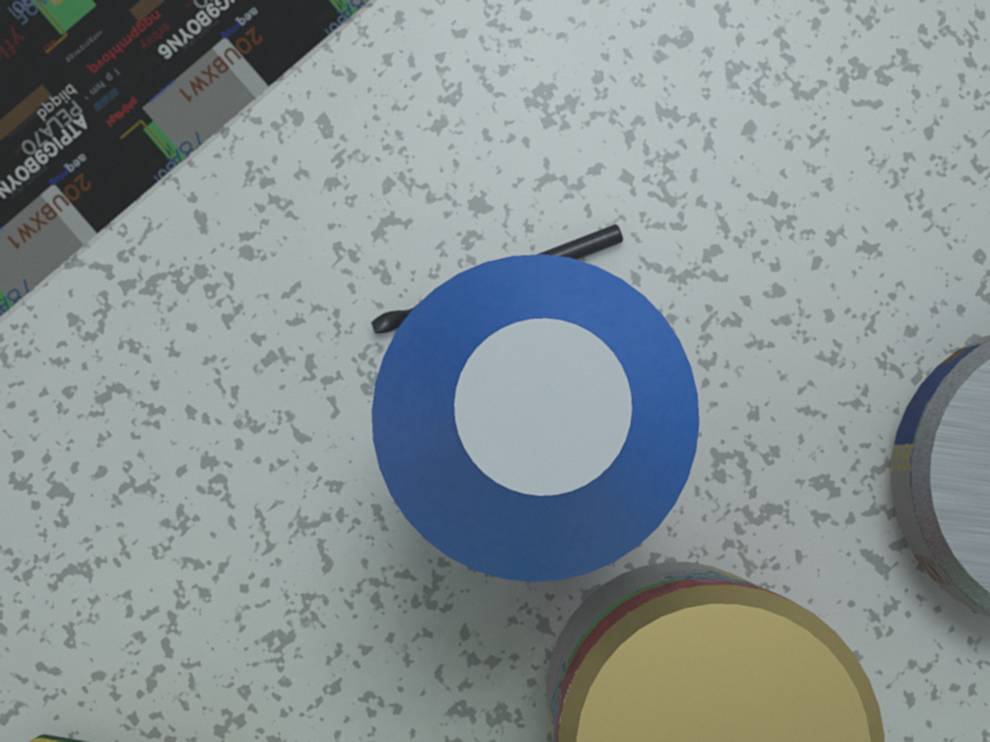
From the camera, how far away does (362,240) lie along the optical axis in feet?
1.728

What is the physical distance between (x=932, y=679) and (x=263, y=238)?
0.750ft

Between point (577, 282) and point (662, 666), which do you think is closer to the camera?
point (577, 282)

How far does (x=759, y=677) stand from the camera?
411 millimetres

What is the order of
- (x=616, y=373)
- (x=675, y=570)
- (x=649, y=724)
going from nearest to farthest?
(x=616, y=373) < (x=649, y=724) < (x=675, y=570)

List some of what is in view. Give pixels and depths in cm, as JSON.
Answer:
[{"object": "bottle", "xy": [535, 417], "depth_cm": 31.0}]

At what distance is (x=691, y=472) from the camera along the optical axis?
1.716ft

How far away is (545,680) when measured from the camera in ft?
1.706

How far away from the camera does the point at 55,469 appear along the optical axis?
52.3cm

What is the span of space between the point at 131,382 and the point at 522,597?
0.128m

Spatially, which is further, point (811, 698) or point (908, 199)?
point (908, 199)

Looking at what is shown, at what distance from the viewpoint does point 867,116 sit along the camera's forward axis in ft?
1.733

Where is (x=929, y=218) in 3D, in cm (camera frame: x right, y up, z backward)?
(12.5, 4.4, -52.7)

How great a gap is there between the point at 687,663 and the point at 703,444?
0.401 feet

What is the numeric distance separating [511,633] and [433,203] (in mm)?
125

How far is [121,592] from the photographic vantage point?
52.2 centimetres

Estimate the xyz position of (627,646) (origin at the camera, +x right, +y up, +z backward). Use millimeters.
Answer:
(30, -62, -411)

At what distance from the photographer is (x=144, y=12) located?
147.2 centimetres
